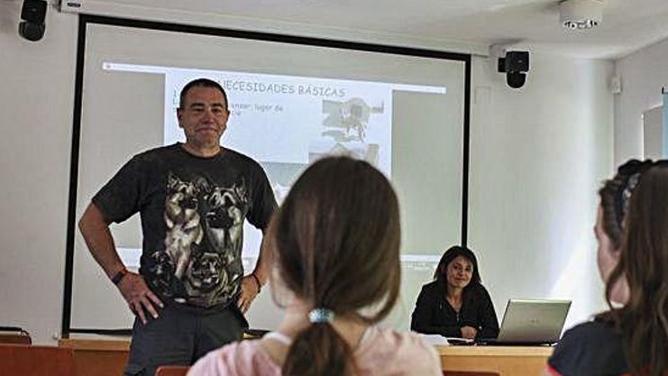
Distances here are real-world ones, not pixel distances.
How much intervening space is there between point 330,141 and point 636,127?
197 centimetres

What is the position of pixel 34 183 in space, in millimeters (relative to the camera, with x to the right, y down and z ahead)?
(-1630, -24, 5267)

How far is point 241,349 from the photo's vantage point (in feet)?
4.26

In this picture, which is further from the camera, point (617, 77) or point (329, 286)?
point (617, 77)

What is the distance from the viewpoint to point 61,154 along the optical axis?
17.4 ft

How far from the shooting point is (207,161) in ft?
9.47

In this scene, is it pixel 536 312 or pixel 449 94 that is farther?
pixel 449 94

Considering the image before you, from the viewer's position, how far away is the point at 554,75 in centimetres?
630

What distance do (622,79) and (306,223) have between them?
5407mm

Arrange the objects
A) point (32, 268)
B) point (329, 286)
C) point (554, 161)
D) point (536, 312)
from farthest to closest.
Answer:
point (554, 161), point (32, 268), point (536, 312), point (329, 286)

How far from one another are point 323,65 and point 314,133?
16.5 inches

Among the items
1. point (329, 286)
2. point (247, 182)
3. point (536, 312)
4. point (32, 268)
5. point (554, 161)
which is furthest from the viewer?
point (554, 161)

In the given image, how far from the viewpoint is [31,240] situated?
206 inches

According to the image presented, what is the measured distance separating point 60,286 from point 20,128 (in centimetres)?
89

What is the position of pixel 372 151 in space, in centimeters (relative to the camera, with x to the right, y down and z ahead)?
(24, -22, 587)

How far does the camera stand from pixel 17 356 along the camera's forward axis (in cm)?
240

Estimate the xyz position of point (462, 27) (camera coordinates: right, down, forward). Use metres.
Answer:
(0.77, -0.96, 5.72)

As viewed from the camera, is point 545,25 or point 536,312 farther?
point 545,25

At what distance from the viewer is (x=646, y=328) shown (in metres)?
1.48

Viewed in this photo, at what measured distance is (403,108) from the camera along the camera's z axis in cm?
595

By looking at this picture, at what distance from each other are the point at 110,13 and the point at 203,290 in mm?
3008

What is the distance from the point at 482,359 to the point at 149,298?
1.61 m

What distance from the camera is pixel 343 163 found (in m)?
1.33
